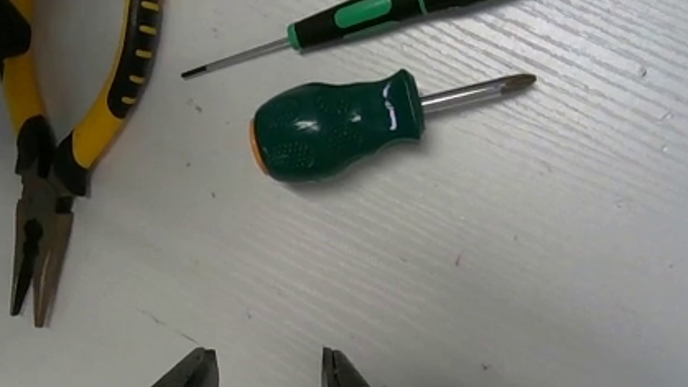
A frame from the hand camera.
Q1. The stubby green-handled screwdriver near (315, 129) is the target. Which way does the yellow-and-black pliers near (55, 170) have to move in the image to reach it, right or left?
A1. right

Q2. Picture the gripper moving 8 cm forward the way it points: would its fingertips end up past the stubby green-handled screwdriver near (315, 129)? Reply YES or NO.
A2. NO.

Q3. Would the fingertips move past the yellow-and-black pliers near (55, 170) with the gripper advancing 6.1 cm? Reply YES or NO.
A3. NO.

